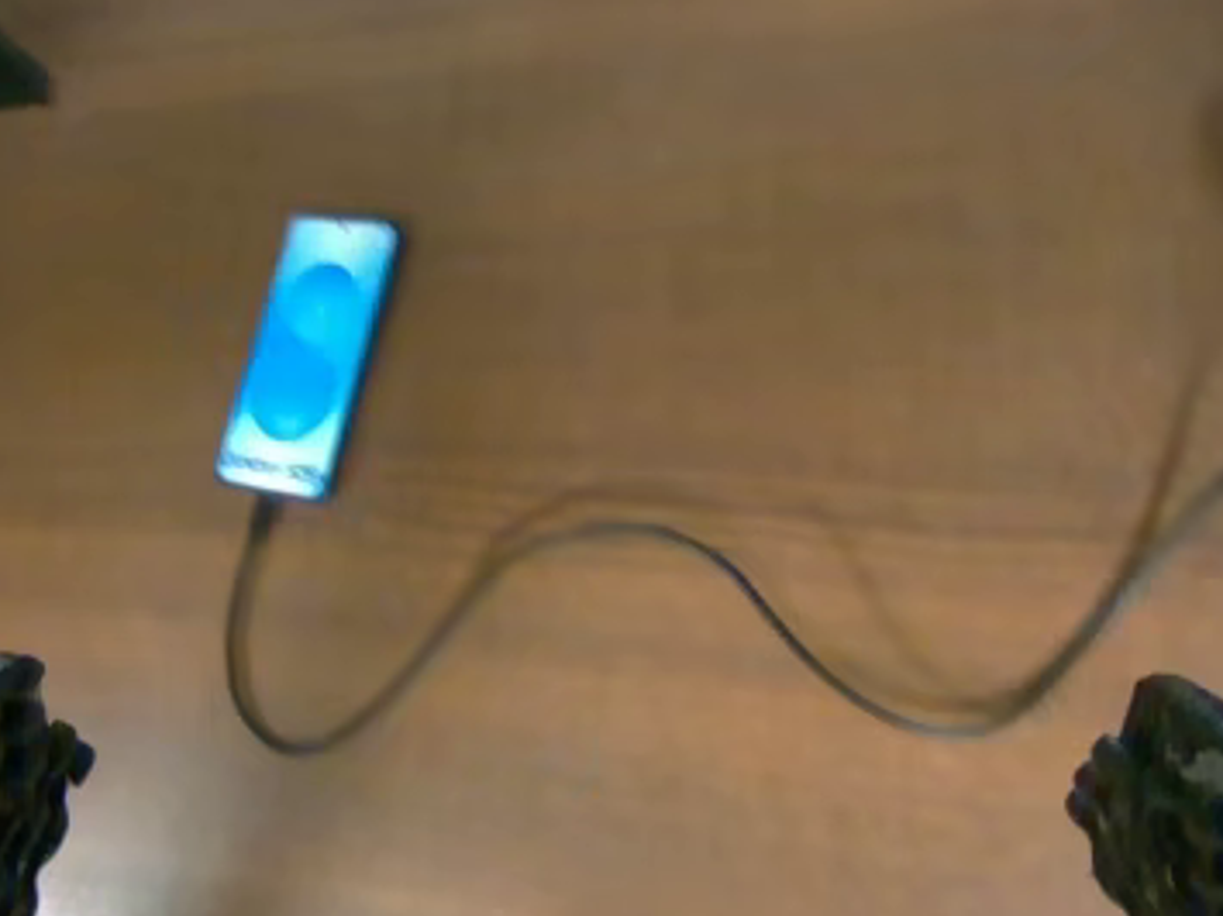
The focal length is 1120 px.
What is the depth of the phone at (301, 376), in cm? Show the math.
Real span ≈ 15.7 cm
Endpoints: (268, 490), (347, 219)
Span in pixels = √((347 - 268)² + (490 - 219)²) = 282 px
Depth = focal length · real span / span in pixels = 1120 · 15.7 / 282 = 62.4 cm
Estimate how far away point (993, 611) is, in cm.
46.2
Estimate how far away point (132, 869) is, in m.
0.554
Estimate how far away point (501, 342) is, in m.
0.586
